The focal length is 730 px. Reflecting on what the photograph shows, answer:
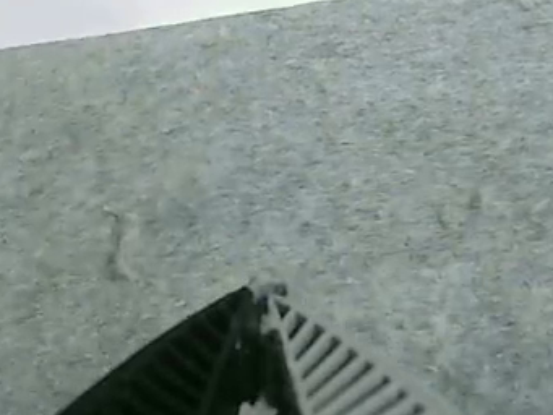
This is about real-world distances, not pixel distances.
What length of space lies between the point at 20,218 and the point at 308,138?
135 millimetres

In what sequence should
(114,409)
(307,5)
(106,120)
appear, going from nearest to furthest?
(114,409) < (106,120) < (307,5)

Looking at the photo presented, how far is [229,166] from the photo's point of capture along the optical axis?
334 mm

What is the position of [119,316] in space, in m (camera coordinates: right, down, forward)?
(-0.058, 0.041, 0.275)

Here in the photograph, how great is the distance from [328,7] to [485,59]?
0.11 m

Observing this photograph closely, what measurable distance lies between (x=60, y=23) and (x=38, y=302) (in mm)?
227

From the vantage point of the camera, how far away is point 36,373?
261 mm

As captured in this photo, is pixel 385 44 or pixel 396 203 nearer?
pixel 396 203

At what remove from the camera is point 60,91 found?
41.1 centimetres

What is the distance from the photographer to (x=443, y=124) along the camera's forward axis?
1.092ft

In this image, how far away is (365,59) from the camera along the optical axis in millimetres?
386

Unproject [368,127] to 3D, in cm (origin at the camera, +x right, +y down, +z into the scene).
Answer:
(4.3, -3.8, 34.0)

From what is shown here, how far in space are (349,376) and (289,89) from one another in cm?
28.8

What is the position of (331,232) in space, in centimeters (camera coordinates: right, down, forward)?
(2.2, 1.0, 29.0)

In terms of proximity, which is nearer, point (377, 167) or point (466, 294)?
point (466, 294)

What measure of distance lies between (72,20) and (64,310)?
23.4 centimetres

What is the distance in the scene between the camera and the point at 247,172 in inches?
12.94

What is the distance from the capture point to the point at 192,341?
4.38 inches

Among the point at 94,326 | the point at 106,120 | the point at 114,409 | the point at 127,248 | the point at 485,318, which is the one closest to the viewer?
the point at 114,409

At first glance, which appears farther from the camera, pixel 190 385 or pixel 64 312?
pixel 64 312

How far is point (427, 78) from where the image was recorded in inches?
14.32

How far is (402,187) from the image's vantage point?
0.997ft

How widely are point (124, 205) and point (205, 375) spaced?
0.23 metres
